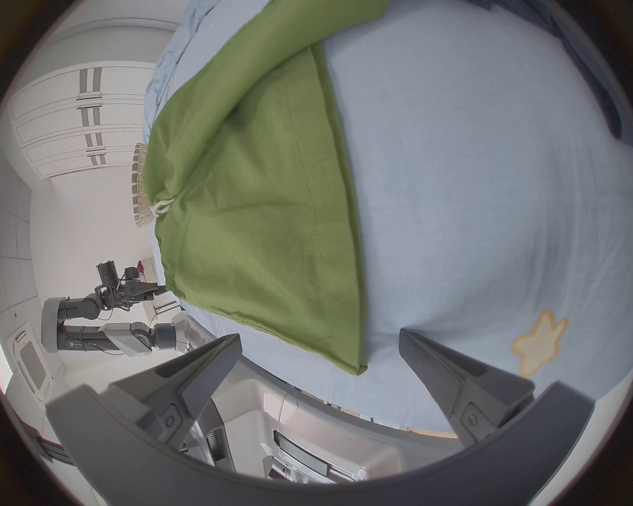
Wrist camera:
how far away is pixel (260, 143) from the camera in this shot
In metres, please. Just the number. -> 0.106
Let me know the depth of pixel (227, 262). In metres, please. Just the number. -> 0.152
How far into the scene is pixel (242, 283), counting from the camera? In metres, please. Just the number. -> 0.142
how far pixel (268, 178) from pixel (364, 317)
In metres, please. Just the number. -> 0.105
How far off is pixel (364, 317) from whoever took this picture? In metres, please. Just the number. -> 0.091
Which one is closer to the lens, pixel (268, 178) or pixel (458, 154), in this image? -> pixel (458, 154)
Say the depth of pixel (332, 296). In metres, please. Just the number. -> 0.096
